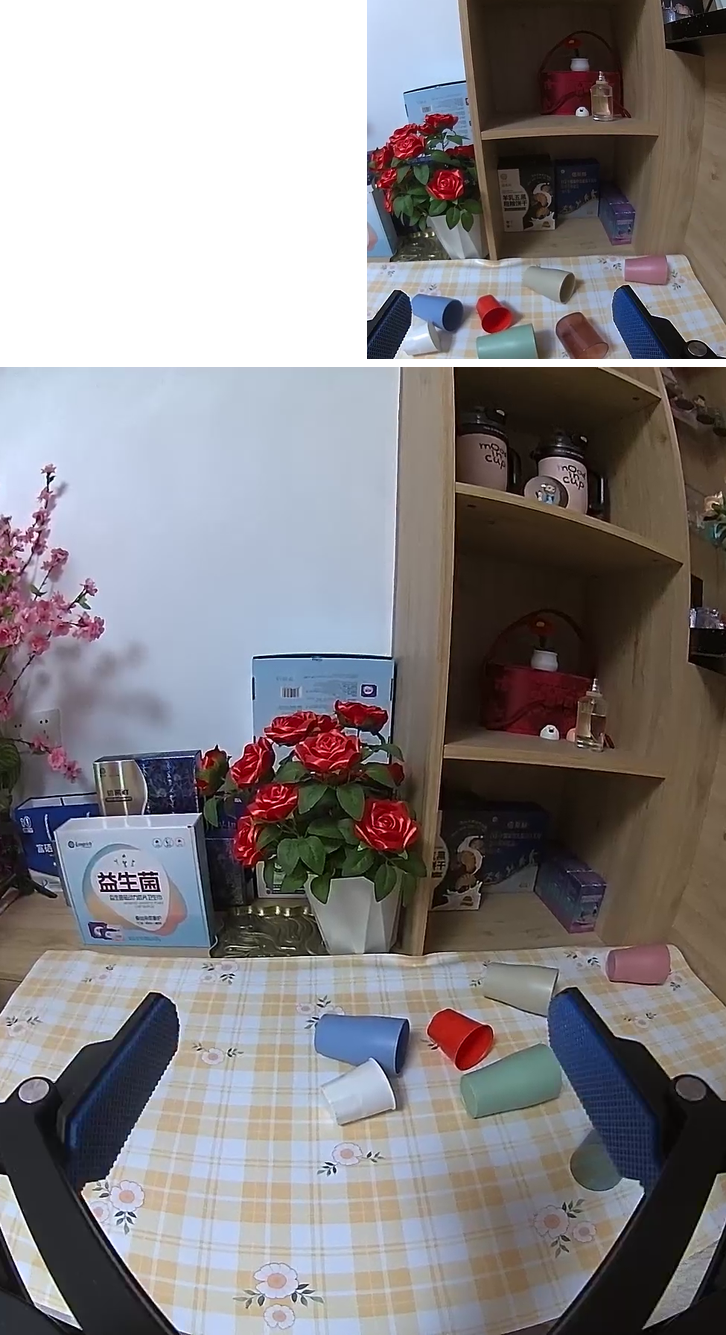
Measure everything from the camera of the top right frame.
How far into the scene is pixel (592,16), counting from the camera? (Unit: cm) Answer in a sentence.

The camera is separated from pixel (592,16) by 82.7 cm.

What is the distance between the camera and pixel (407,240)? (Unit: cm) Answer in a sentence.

The distance between the lens and pixel (407,240) is 88.1 cm.

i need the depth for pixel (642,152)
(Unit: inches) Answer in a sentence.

The range from the camera to pixel (642,152) is 28.9 in.

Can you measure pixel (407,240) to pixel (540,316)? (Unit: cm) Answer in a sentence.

Measured point to point, pixel (407,240) and pixel (540,316) are 59.4 cm apart.

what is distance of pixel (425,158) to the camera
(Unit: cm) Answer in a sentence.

Looking through the camera, pixel (425,158) is about 57.7 cm away.

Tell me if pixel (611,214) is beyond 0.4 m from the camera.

yep

